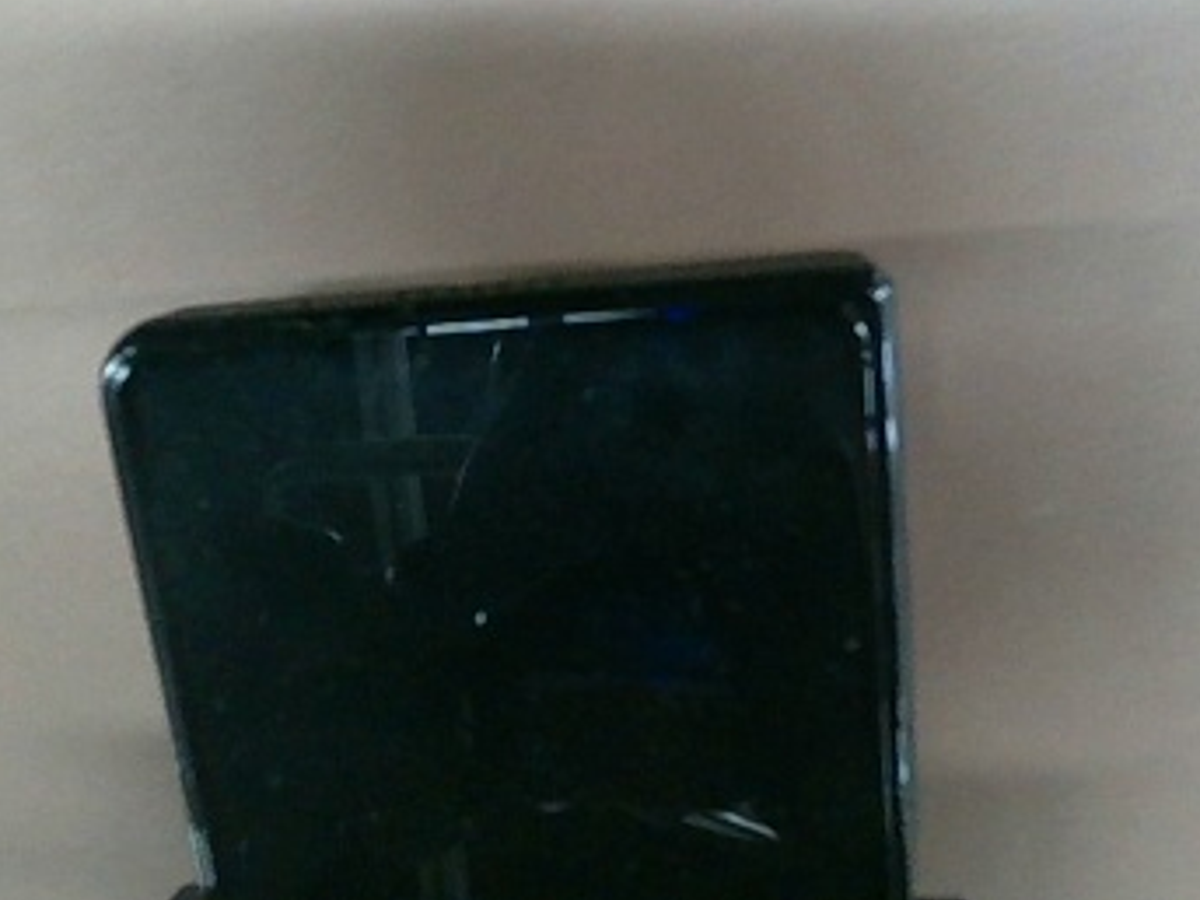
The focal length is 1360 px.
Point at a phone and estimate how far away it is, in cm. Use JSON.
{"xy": [523, 569], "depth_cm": 12.1}
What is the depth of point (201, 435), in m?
0.120
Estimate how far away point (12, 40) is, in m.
0.143
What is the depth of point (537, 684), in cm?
12.4
